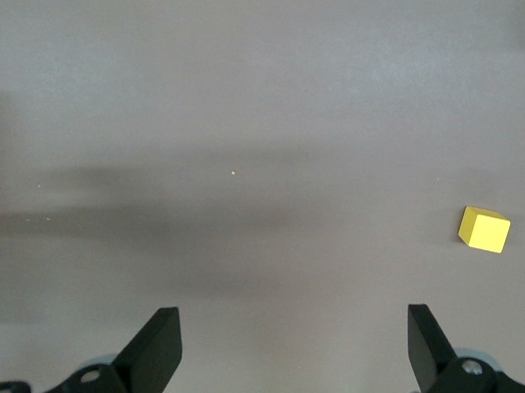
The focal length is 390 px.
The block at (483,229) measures 7 cm across.
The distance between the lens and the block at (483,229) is 55 cm.
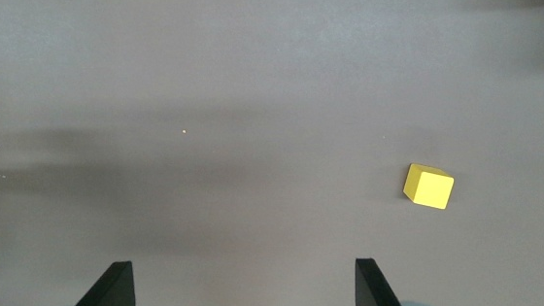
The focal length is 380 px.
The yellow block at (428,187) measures 7 cm across.
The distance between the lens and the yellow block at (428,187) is 55 cm.
